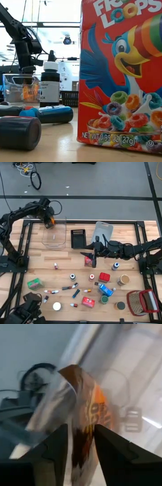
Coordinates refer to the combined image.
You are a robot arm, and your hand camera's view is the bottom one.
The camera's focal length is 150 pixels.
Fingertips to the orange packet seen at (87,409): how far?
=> Around 27mm.
